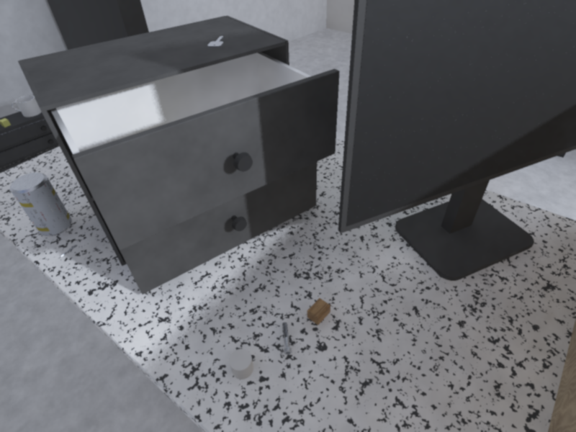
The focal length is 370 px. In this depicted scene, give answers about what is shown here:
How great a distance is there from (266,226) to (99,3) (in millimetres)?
2000

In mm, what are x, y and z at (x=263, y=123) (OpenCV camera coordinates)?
(-35, -135, 540)

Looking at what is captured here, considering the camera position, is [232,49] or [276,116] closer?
[276,116]

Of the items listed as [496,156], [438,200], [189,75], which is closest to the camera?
[496,156]

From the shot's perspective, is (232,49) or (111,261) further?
(111,261)

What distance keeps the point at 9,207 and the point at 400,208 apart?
2.846ft

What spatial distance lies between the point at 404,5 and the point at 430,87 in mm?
116

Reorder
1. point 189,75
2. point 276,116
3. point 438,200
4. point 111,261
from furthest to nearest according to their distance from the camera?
point 438,200
point 111,261
point 189,75
point 276,116

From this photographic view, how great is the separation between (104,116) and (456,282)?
67.2 centimetres

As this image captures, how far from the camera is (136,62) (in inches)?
23.98

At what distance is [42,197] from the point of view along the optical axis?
0.725m

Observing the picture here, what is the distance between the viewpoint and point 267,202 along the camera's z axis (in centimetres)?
71.2

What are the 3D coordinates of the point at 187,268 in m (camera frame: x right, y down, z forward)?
(-0.184, 0.097, 0.681)

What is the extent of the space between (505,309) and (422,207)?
0.878ft

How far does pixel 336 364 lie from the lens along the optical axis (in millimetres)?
551

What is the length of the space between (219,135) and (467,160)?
0.385m

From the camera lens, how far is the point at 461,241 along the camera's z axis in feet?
2.334

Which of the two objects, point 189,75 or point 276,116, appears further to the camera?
point 189,75

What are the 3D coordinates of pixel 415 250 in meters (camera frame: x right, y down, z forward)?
(0.243, 0.065, 0.706)

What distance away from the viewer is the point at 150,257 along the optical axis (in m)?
0.616

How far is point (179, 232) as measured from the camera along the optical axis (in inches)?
24.56

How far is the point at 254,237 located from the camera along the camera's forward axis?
0.754m

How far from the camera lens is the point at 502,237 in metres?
0.715
